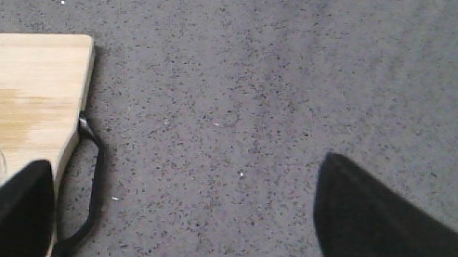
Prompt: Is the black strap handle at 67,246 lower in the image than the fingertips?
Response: Yes.

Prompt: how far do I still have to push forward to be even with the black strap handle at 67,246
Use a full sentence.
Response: Along the gripper's pointing direction, the black strap handle at 67,246 lies ahead of the fingertips by 11.3 centimeters.

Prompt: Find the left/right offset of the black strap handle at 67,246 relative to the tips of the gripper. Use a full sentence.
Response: The left/right gap between the gripper fingers and the black strap handle at 67,246 measures 7.0 centimeters to the left.

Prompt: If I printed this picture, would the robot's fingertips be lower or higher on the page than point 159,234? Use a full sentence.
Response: The robot's fingertips are higher in the picture.

